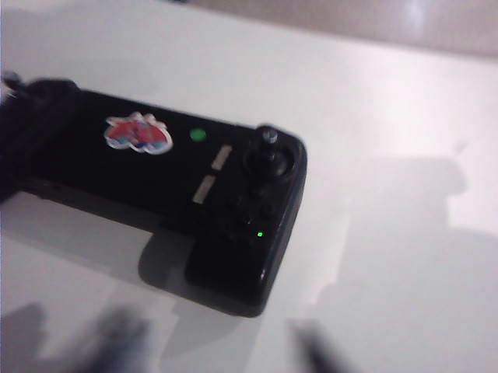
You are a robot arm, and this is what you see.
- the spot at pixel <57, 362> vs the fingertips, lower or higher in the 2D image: lower
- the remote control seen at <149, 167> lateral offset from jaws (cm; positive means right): -5.5
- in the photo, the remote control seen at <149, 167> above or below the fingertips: above
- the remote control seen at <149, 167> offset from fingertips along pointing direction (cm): 12.0
